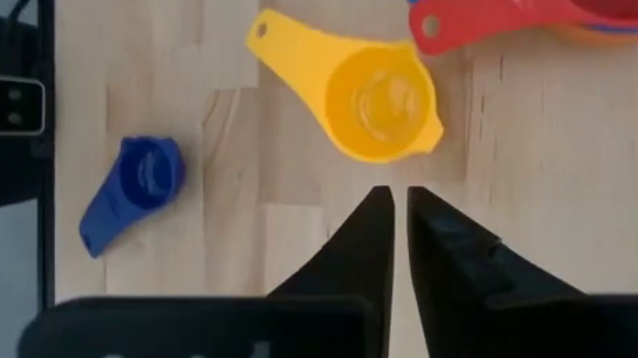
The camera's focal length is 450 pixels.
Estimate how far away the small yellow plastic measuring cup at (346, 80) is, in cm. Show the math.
True span: about 6.0 cm
Edges: (312, 112), (391, 41)
Span in pixels = sqrt((391 - 312)^2 + (112 - 41)^2) = 106 px
Depth = focal length * true span / span in pixels = 450 * 6.0 / 106 = 25.5 cm
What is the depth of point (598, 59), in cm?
24.1
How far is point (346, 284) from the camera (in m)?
0.06
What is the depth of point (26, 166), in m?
0.37
